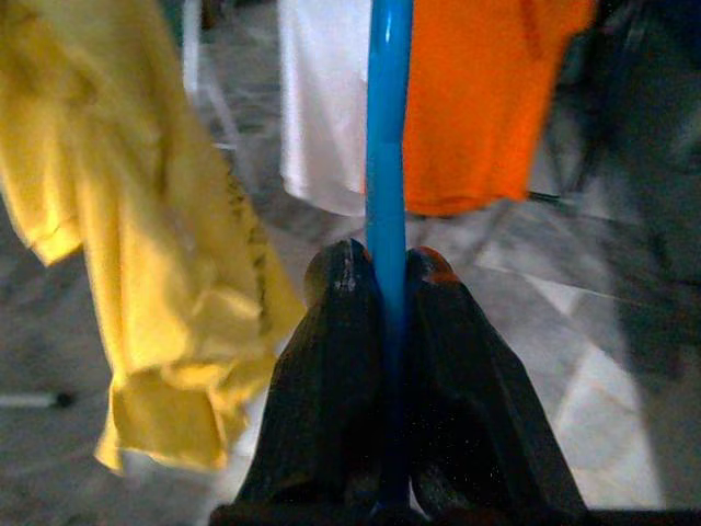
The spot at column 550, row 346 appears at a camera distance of 89.5 cm.
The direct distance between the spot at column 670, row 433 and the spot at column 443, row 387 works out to 95.6 cm.
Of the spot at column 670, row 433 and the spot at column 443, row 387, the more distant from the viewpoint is the spot at column 670, row 433.
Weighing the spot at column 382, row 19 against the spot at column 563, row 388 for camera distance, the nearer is the spot at column 382, row 19.
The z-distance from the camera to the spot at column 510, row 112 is 75.6 cm.
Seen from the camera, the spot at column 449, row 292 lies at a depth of 7.3 cm.
